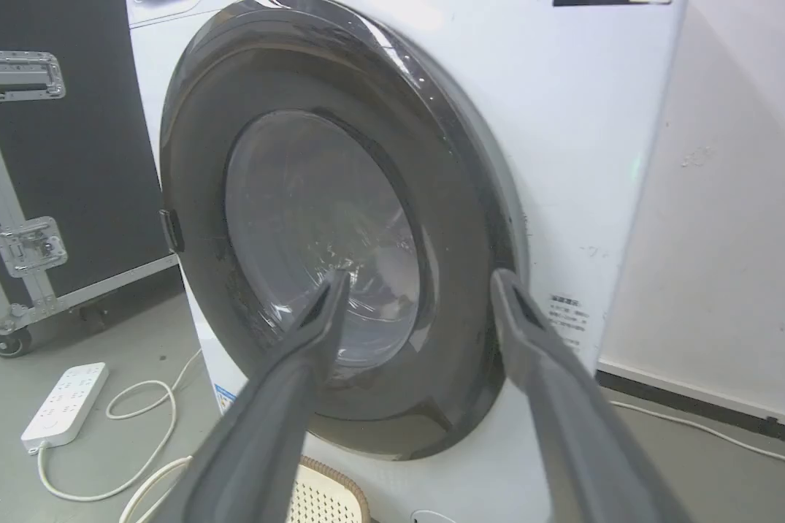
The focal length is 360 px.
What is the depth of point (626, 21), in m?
0.204
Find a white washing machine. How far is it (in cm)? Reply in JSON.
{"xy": [402, 141], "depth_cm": 26.6}
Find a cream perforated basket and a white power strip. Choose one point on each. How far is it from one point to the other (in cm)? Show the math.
Cream perforated basket: pixel (328, 497), depth ≈ 51.5 cm
White power strip: pixel (52, 429), depth ≈ 69.6 cm
Difference in the image plane ≈ 61.7 cm
Depth difference = 69.6 − 51.5 = 18.1 cm
Distance = √(difference in the image plane² + depth difference²) = √(61.7² + 18.1²) = 64.3 cm
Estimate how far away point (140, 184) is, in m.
1.022
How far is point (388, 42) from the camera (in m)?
0.241
